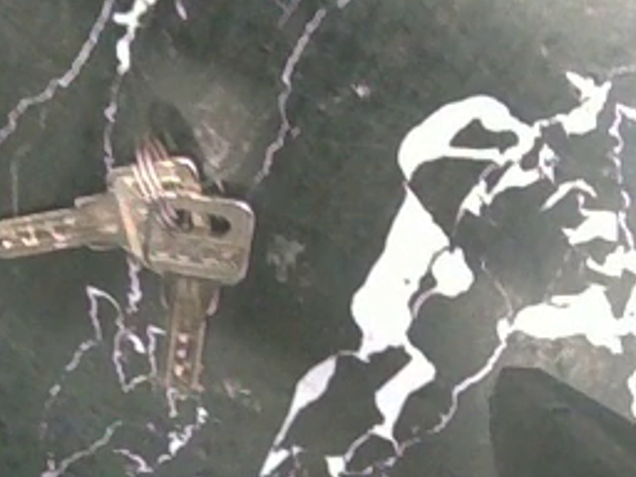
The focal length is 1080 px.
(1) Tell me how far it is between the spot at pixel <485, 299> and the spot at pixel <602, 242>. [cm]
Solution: 2.2 centimeters.
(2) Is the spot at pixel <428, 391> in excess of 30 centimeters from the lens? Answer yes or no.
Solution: No.
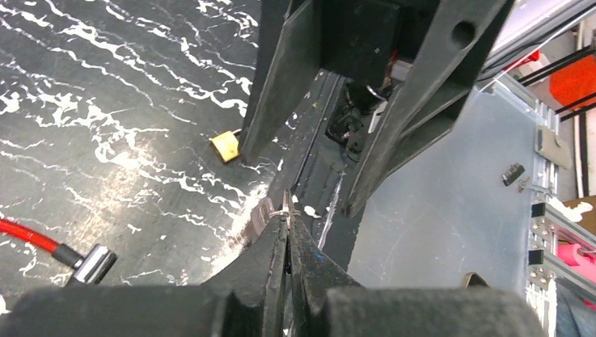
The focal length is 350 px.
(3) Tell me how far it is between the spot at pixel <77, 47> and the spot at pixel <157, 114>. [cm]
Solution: 12.9 centimeters.
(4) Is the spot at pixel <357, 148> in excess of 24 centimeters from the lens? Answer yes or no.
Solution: Yes.
